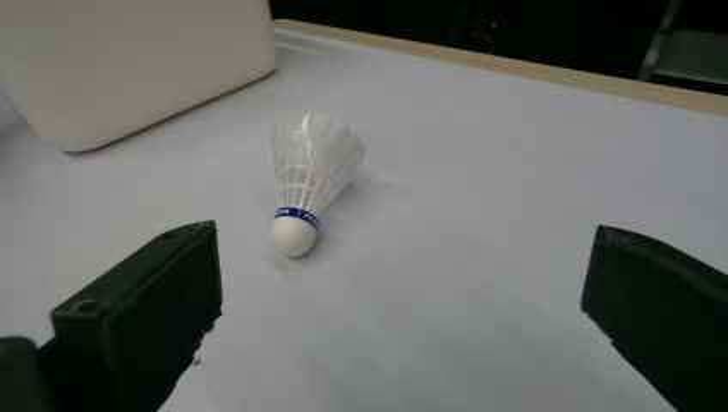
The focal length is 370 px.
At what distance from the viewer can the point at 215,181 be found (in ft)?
0.914

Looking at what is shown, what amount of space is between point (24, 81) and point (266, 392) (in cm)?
29.4

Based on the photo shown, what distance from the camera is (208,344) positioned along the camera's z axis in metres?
0.177

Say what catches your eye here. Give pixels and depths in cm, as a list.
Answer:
- shuttlecock (311,181): 21.5 cm

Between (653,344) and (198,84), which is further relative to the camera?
(198,84)

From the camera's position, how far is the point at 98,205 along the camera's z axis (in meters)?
0.273

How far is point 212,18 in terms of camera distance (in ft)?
1.140

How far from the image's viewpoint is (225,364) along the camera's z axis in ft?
0.553

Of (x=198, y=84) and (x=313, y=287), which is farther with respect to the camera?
(x=198, y=84)

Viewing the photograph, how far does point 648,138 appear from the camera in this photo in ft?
0.851

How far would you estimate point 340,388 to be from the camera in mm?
155

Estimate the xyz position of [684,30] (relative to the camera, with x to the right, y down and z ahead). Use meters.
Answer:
(0.951, -0.521, 1.101)

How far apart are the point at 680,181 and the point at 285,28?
1.709 ft

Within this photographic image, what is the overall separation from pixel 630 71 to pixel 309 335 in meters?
1.453

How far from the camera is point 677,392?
0.064 meters

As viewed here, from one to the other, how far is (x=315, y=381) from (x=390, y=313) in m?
0.046

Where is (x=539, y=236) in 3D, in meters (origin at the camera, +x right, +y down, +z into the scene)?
(0.096, 0.017, 0.203)

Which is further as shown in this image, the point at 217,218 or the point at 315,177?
the point at 217,218
